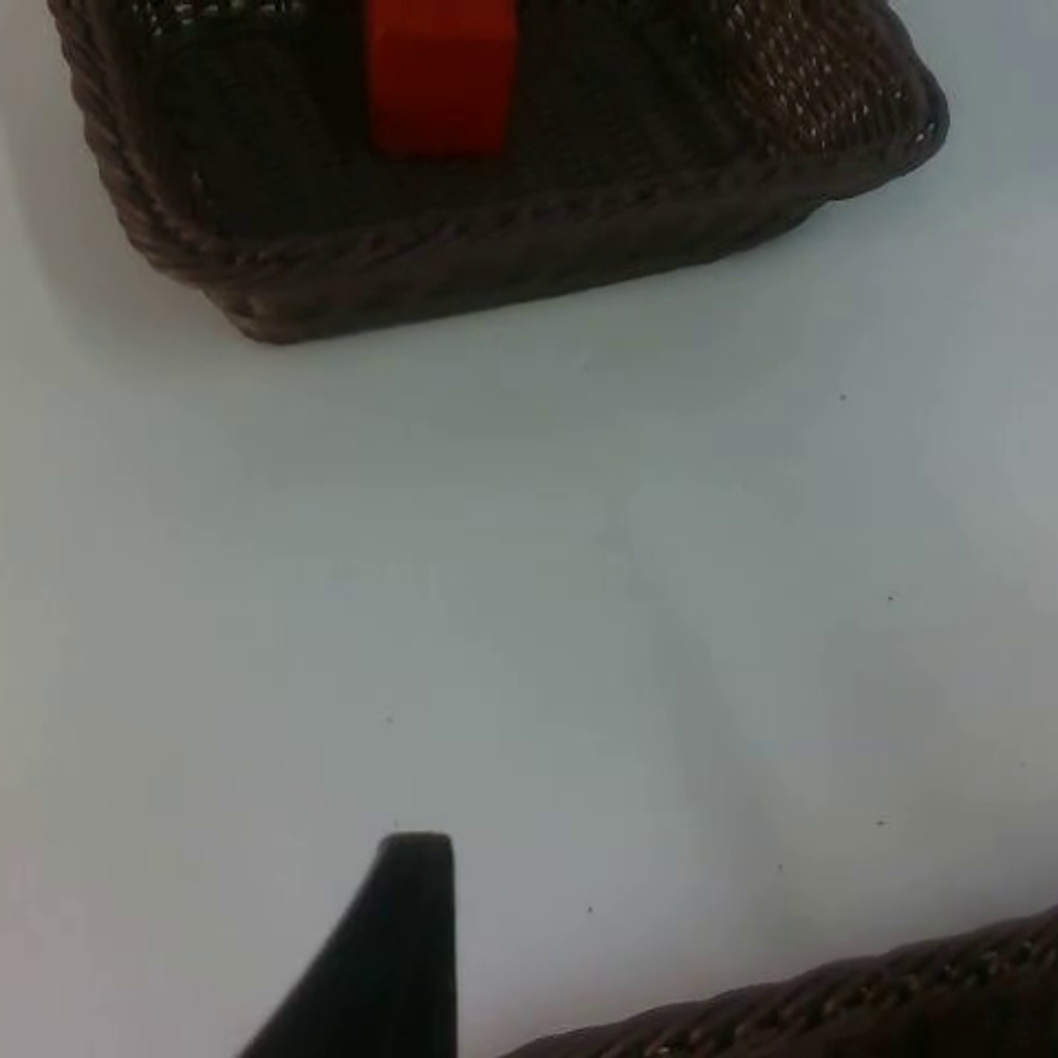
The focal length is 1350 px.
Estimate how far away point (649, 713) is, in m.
0.430
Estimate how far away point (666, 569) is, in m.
0.457
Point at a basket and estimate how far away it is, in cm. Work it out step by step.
Location: (532, 232)
Edge pixels: (100, 173), (907, 173)
Size in pixels = 907 − 100 = 807 px
Actual size ≈ 27.3 cm
Distance from the camera = focal length × actual size ÷ size in pixels = 1350 × 27.3 ÷ 807 = 45.7 cm
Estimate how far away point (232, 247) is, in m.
0.407
